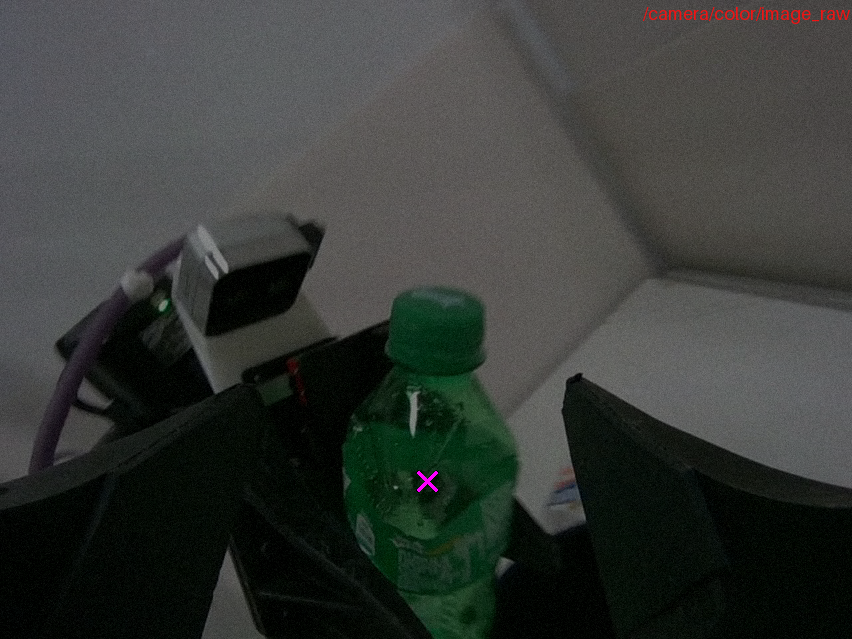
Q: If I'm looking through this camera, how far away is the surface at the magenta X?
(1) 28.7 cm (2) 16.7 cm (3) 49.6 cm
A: 2
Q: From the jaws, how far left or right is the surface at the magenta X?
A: Right: 0.5 cm.
